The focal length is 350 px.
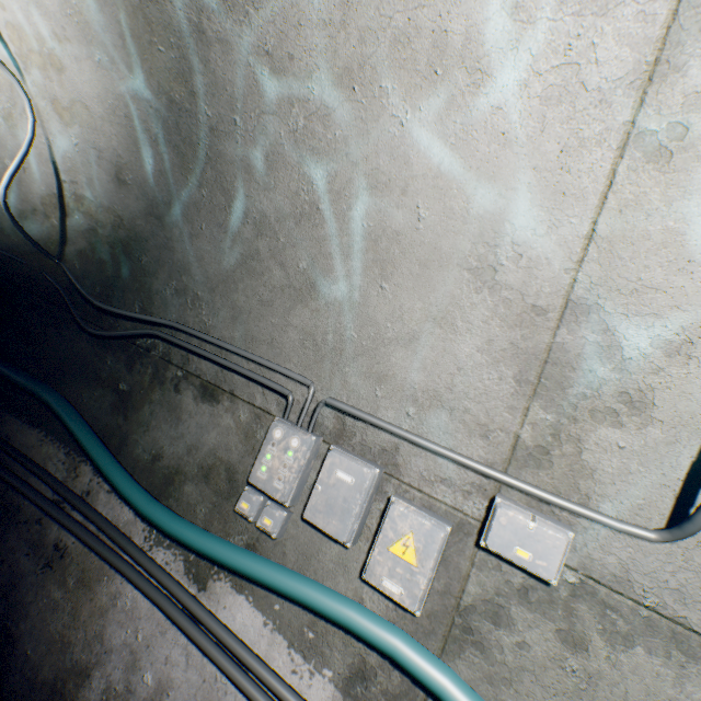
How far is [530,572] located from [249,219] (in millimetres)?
2293

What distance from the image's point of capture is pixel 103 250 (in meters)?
2.73

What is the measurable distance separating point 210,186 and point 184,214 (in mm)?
338

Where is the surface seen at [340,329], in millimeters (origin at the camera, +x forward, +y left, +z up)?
(1968, 58, 120)

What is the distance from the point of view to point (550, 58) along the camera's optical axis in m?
1.09

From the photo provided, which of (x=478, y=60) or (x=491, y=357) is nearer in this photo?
(x=478, y=60)

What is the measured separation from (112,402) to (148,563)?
1212mm

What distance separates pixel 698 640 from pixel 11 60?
15.5ft

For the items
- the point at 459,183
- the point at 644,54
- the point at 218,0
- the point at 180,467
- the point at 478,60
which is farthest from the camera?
the point at 180,467

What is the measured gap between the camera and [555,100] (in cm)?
114

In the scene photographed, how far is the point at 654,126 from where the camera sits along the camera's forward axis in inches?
41.5

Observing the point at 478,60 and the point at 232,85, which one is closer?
the point at 478,60

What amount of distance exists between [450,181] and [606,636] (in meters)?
1.90

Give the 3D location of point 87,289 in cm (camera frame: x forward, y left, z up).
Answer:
(282, 212, 49)

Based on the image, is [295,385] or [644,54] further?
[295,385]

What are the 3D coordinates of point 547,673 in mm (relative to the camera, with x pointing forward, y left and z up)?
(1399, -785, -1288)

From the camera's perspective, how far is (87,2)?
1.86 metres

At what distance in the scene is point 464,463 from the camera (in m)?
1.62

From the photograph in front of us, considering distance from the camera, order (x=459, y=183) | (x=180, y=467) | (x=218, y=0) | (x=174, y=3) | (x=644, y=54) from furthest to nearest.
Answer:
(x=180, y=467)
(x=174, y=3)
(x=218, y=0)
(x=459, y=183)
(x=644, y=54)

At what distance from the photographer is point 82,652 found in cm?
211

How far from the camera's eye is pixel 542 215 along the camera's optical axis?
132cm

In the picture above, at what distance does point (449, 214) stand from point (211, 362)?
5.88 ft

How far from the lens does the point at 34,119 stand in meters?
2.47
